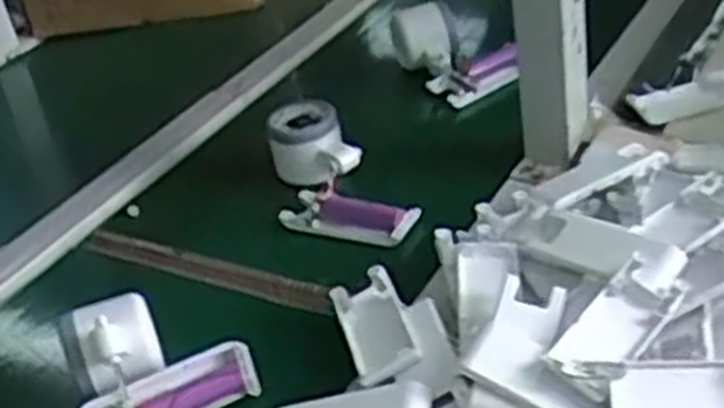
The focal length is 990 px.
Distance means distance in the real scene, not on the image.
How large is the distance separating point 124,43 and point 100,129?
0.12m

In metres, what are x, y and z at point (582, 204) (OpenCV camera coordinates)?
(0.158, 0.000, 0.704)

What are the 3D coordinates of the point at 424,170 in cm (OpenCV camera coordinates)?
(6.1, -3.3, 96.6)

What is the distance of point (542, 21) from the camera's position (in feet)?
2.49

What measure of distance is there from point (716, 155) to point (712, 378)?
242mm

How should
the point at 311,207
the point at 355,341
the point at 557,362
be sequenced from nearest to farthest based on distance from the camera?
1. the point at 557,362
2. the point at 355,341
3. the point at 311,207

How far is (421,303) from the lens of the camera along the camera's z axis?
63.1 centimetres

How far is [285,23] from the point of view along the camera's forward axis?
124.8 centimetres

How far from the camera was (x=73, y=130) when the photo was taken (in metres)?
1.19

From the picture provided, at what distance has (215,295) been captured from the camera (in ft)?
2.40

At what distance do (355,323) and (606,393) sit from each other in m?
0.17

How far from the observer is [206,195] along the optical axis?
796mm

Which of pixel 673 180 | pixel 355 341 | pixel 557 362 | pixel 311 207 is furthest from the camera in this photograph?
pixel 311 207

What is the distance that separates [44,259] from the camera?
798mm

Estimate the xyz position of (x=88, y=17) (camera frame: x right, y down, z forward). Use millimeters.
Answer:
(-309, -212, 1130)

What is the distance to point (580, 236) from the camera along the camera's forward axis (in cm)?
63.6

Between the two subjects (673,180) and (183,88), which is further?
(183,88)

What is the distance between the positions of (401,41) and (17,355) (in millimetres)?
471

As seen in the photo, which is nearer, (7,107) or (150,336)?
(150,336)

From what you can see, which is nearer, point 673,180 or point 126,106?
point 673,180

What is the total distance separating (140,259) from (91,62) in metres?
0.45

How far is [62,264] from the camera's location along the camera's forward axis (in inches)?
31.23

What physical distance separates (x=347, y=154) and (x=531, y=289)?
0.707 feet
